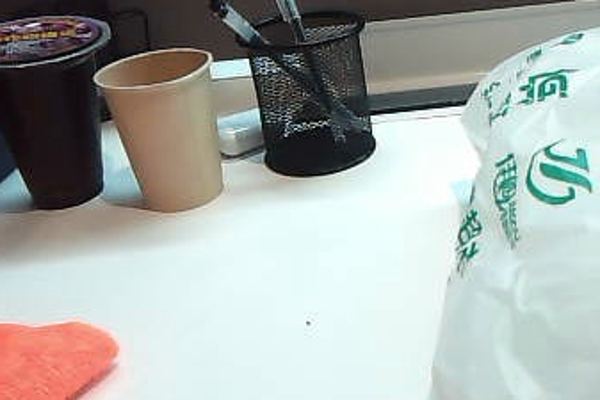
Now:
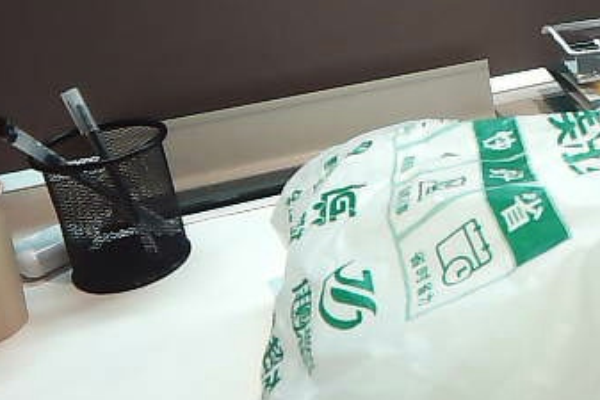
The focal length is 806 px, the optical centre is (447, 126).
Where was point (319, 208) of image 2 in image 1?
[526, 90]
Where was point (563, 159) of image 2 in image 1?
out of view
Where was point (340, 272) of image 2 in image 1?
[551, 149]
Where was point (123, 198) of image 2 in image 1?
[318, 88]
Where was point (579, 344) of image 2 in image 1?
out of view
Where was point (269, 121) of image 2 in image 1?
[459, 34]
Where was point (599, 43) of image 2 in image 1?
out of view
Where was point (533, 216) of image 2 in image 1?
out of view
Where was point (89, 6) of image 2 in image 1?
out of view
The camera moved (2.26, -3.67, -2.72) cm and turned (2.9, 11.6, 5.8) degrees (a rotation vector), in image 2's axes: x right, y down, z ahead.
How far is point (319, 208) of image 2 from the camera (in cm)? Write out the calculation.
Same point in image 1: (526, 90)
Lens distortion: small
With the camera's turn undone = (526, 90) rotated by (-2.9, -11.6, -5.8) degrees = (361, 131)
Parallax in y = 131 - 208 = -77 px
Pixels from centre = 131 - 126 = 5 px
Depth = (focal length * move down - pixels from centre * move ahead) / parallax = (806 * (-3.67) - 5 * (-2.72)) / (-77) = (-2958.02 - (-13.6)) / (-77) = -2944.42 / (-77) = 38.2 cm
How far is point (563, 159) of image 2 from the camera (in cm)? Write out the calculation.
Same point in image 1: out of view, so can't triangulate
Estimated depth ~ 34.8 cm
